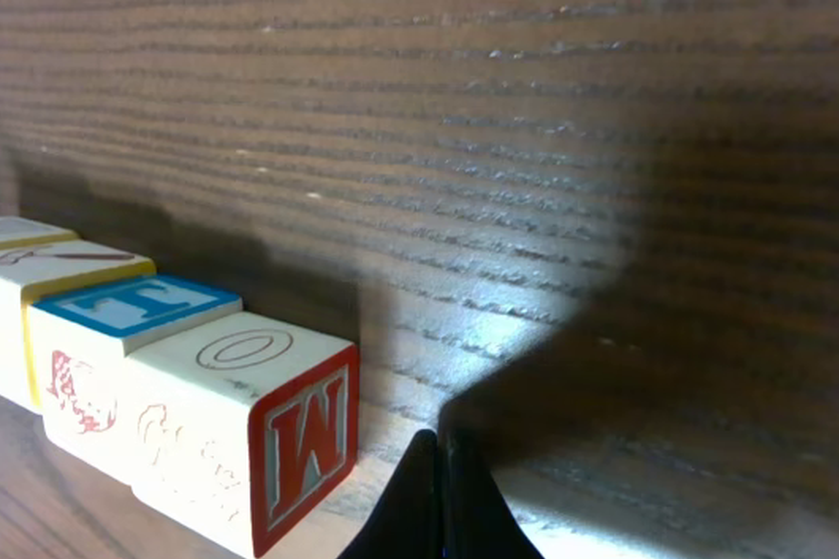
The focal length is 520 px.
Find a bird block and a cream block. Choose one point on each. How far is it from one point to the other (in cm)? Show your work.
Bird block: at (98, 322), depth ≈ 9.4 cm
Cream block: at (242, 385), depth ≈ 8.2 cm
Offset in the image plane ≈ 3.2 cm
Depth offset = 9.4 - 8.2 = 1.2 cm
Straight-line distance = √(offset in the image plane² + depth offset²) = √(3.2² + 1.2²) = 3.4 cm
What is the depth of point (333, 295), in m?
0.101
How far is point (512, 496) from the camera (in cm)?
9.4
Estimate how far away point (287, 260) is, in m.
0.105
